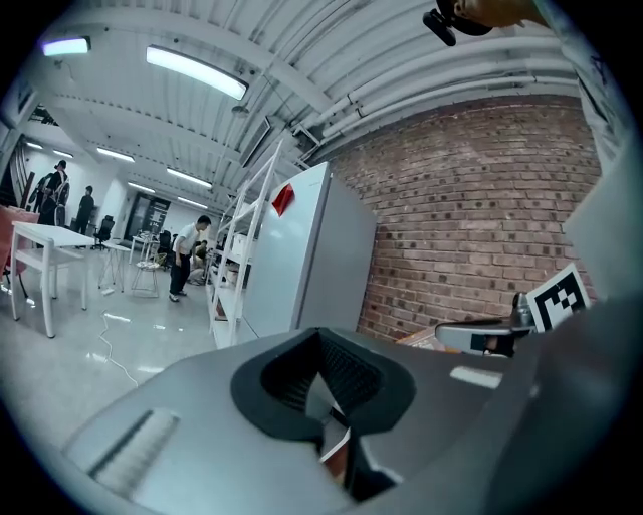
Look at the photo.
Query: what's the real distance the spot at (417, 185) to the spot at (244, 158)
Measure in inches.
Result: 102.7 inches
Query: What depth would a depth sensor at the camera report for the spot at (417, 185) in inches?
Result: 34.1 inches
Query: Tell me how far into the scene the spot at (216, 323) sits, measured from the camera. Measure in inches.
Result: 59.6 inches
Query: closest to cam between the spot at (365, 288) and the spot at (433, 248)?
Result: the spot at (433, 248)
Query: From where this photo was taken, how far away is the spot at (299, 214) in inches?
Result: 24.7 inches
Query: Using depth, how far is the spot at (433, 248) from the spot at (365, 288) in inches?
Result: 18.4 inches
Query: What's the z-distance of the spot at (266, 284) from the camera in inches?
Result: 27.4 inches
